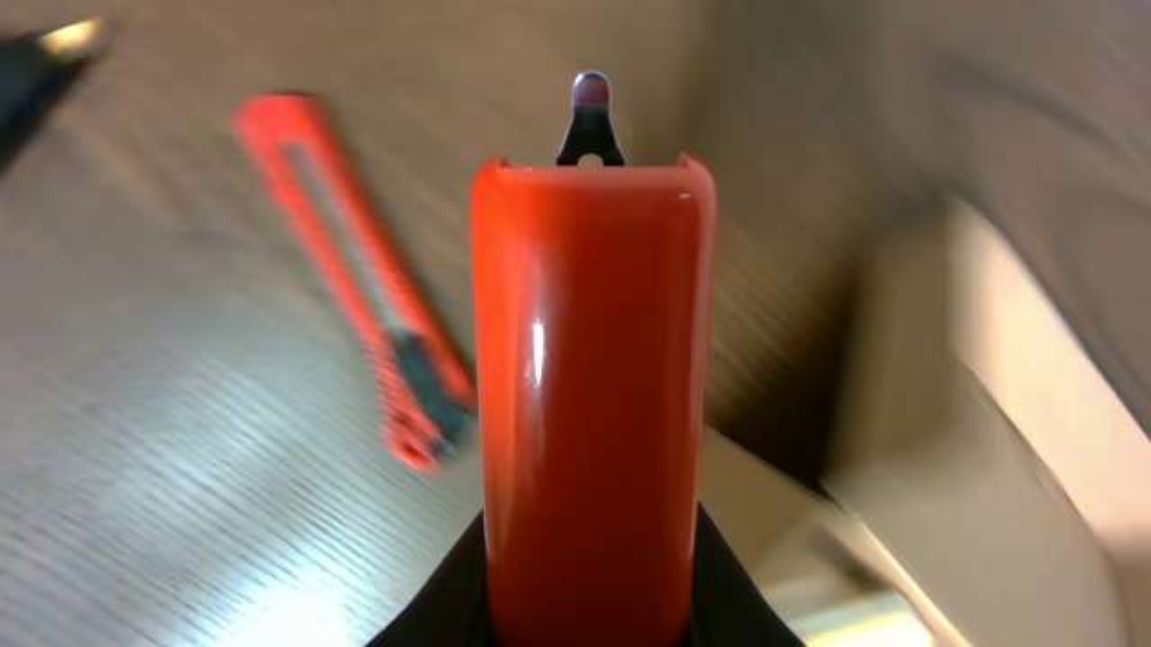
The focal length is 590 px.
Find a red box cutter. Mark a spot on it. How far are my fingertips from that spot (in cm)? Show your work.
Where the fingertips would meet: pixel (574, 531), depth ~ 9.5 cm
Red box cutter: pixel (285, 135), depth ~ 21.0 cm
Ahead = object depth - fingertip depth = 21.0 - 9.5 = 11.5 cm
Right of the fingertips ~ -10.6 cm
Down from the fingertips ~ -10.2 cm
Straight-line distance = sqrt(ahead**2 + right**2 + down**2) = sqrt(11.5**2 + (-10.6)**2 + (-10.2)**2) = 18.7 cm
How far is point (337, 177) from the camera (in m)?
0.216
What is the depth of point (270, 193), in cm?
21.6
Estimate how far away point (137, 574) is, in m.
0.223
